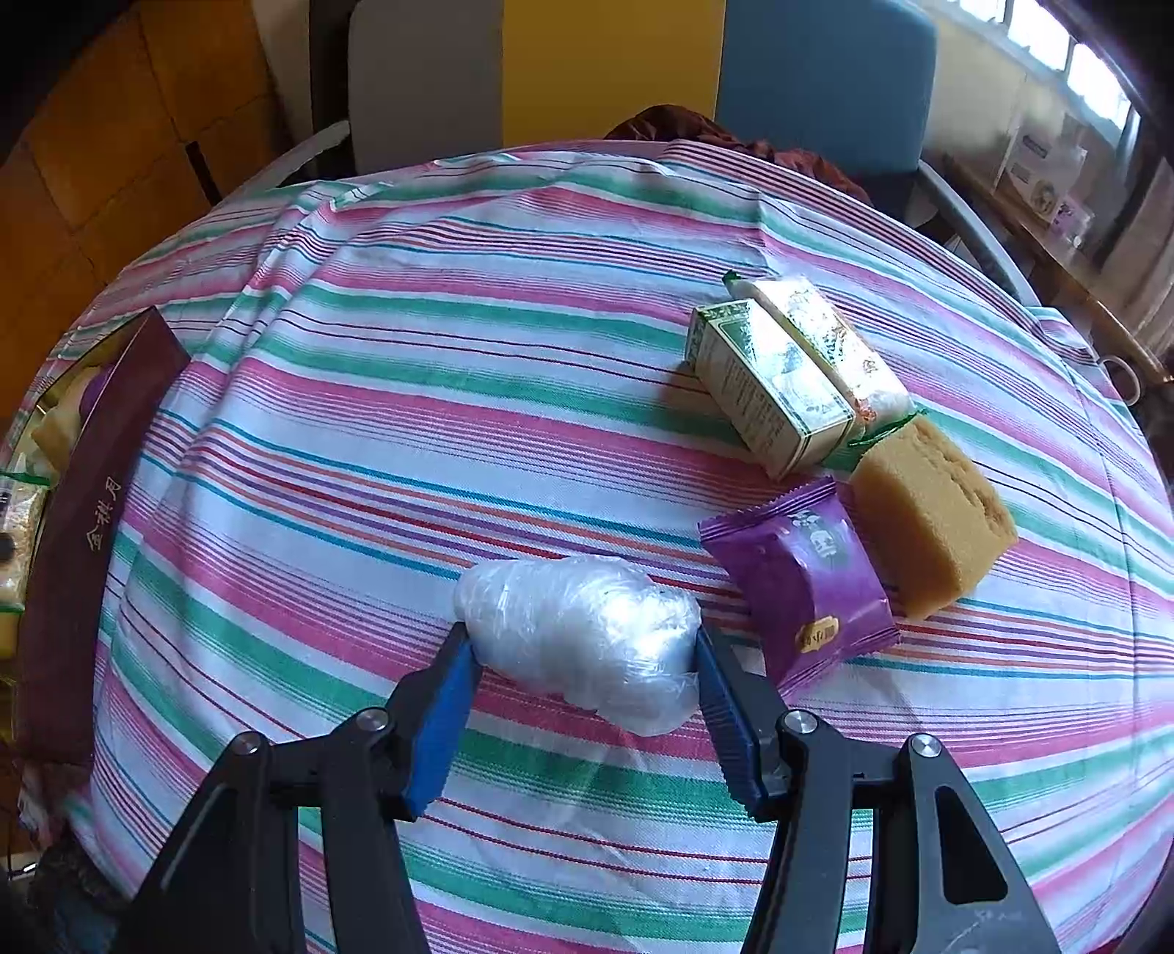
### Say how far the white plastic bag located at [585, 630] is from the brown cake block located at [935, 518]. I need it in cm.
12.0 cm or so.

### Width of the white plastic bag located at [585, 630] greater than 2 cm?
yes

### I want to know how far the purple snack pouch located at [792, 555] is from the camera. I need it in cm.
11.6 cm or so.

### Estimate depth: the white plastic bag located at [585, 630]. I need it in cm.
It's about 10.2 cm away.

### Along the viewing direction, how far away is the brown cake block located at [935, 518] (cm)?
Roughly 11.7 cm.

